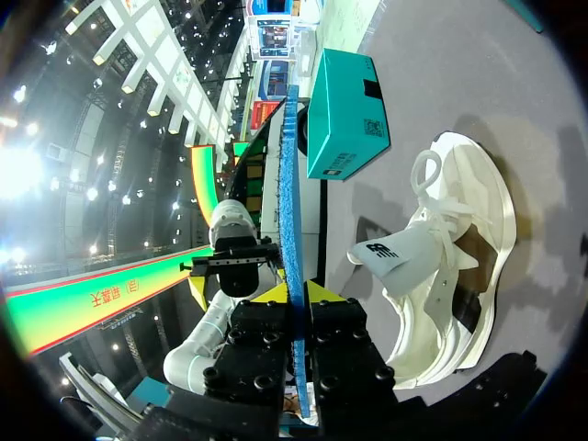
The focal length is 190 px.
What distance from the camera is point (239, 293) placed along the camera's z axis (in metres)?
0.286

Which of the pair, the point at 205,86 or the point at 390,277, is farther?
the point at 205,86

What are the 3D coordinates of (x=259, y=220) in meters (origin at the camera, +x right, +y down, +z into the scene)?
(-0.493, 0.109, 2.610)

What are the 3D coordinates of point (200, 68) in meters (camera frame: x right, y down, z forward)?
(-3.750, -5.652, 5.441)

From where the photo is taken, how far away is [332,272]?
847mm

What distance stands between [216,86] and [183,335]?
9792 mm

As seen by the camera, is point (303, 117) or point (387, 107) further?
point (303, 117)

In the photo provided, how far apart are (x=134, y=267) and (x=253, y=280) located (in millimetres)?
5642

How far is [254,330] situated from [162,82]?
691.9 centimetres

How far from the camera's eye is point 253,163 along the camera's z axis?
2638mm

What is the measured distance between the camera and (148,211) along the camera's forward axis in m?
4.675

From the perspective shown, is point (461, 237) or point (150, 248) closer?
point (461, 237)

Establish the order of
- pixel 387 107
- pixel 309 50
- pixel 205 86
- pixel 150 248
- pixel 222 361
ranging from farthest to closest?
pixel 205 86
pixel 150 248
pixel 309 50
pixel 387 107
pixel 222 361

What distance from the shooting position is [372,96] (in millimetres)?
378

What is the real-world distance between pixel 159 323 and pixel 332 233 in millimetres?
6918

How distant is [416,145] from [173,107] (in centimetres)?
732.5

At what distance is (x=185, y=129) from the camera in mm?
5821

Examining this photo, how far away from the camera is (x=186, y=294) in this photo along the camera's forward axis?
5.668 meters

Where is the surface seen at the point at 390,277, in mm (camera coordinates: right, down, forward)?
(62, 43, 111)

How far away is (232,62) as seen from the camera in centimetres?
603.2

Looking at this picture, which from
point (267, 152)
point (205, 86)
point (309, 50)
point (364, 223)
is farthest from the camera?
point (205, 86)

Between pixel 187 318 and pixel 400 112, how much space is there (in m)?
7.971

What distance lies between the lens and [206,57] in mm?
5350
